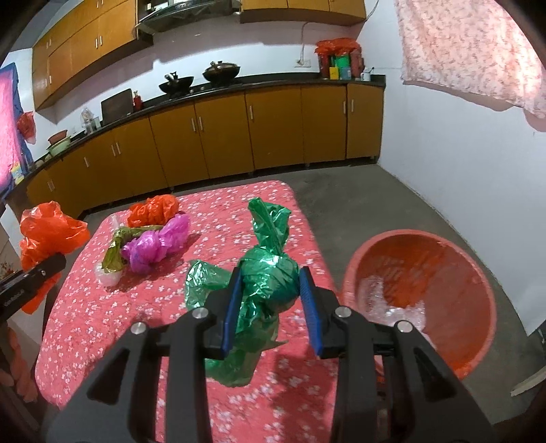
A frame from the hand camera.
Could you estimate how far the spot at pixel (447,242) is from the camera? Roughly 29.2 cm
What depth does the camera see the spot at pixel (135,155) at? Roughly 140.8 cm
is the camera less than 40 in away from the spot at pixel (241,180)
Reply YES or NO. NO
